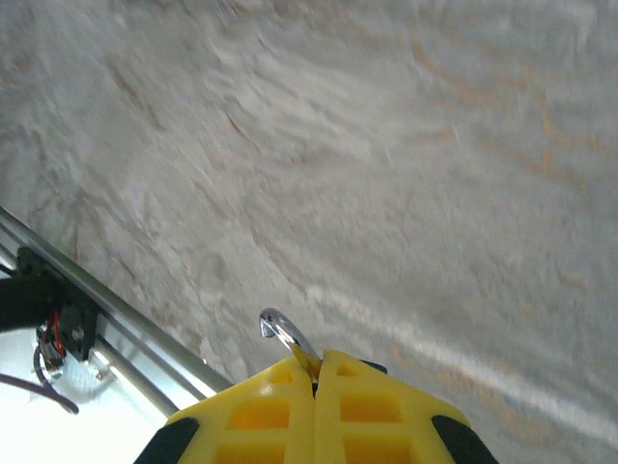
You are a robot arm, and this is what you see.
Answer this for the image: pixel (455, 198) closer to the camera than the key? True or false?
I'd need a view that shows the key, and this one doesn't.
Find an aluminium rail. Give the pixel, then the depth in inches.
(115, 320), 14.6 inches
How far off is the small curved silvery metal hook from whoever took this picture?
3.3 inches
